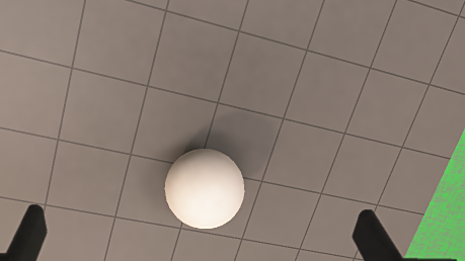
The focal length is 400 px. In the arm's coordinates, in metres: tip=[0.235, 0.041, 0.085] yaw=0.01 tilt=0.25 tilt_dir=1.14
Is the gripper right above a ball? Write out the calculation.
Ball: at (205, 188)
Going straight down, the gripper lands at: (160, 101)
Gap right in the picture ≈ 0.026 m
Gap up in the picture ≈ -0.045 m
Picture right, in the arm's axes = (cos(yaw), sin(yaw)) = (cos(0.01), sin(0.01)) = (1.000, 0.010)
Picture up, in the arm's axes = (-sin(yaw), cos(yaw)) = (-0.010, 1.000)
Move = gap right * picture right + gap up * picture up = 0.026 * (1.000, 0.010) + (-0.045) * (-0.010, 1.000) = (0.026, -0.045) m
New position = tip + move = (0.235, 0.041) + (0.026, -0.045) = (0.261, -0.004) m
Distance to move = sqrt(0.026^2 + (-0.045)^2) = 0.052 m
Lined up (within 0.02 m)? 0.052 >= 0.02, so no
